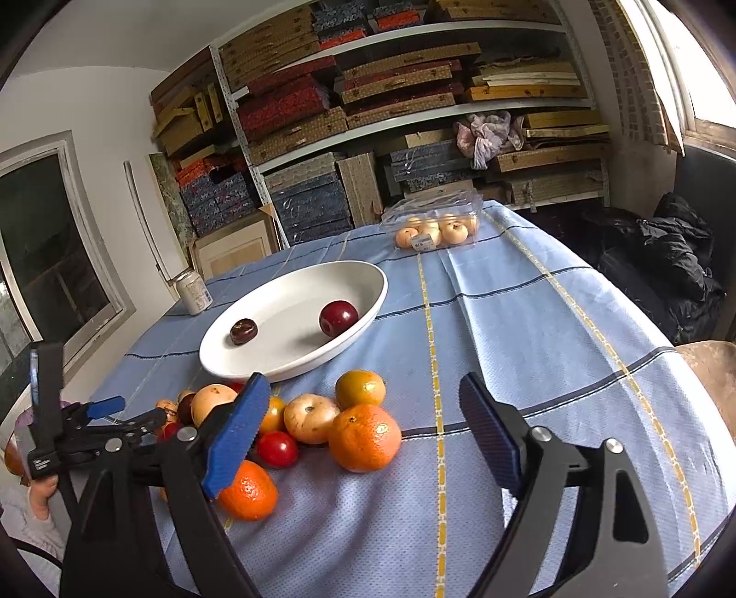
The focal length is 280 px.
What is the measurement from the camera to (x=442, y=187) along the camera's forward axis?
1.259 metres

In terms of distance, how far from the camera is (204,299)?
560 mm

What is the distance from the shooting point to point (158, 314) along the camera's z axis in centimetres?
131.2

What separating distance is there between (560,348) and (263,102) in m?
1.468

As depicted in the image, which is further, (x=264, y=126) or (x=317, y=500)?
(x=264, y=126)

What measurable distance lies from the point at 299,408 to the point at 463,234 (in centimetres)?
37.2

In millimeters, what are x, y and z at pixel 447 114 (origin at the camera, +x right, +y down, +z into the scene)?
(396, -884, 1074)

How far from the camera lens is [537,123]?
0.938 metres

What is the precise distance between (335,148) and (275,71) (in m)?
0.554

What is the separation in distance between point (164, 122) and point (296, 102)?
96.2 cm

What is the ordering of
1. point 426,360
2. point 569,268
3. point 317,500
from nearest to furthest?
point 317,500
point 426,360
point 569,268

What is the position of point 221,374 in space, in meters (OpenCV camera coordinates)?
(-0.144, 0.072, 0.255)

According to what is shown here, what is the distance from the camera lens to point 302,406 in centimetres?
20.6

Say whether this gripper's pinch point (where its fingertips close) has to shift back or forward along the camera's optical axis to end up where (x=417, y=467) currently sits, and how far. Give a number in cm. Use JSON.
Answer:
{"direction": "forward", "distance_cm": 3.3}

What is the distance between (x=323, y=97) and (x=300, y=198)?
0.557 meters

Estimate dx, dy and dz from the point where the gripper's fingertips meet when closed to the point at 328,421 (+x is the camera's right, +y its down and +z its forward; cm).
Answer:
(-2.7, 5.0, 6.4)

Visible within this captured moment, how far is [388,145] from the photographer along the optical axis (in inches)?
50.35

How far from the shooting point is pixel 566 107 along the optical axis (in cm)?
89.5

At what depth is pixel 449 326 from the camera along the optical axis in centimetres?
28.0

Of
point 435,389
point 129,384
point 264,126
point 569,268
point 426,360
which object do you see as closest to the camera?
point 435,389

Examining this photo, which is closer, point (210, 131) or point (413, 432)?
point (413, 432)

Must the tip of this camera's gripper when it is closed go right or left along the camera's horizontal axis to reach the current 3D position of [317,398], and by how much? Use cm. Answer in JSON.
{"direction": "left", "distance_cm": 3.8}

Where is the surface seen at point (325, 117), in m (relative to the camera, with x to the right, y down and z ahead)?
(-0.181, -0.891, 1.143)

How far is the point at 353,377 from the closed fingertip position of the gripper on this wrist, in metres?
0.086

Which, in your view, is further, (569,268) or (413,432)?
(569,268)

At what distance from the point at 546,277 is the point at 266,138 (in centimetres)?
142.6

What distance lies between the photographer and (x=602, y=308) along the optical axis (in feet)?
0.682
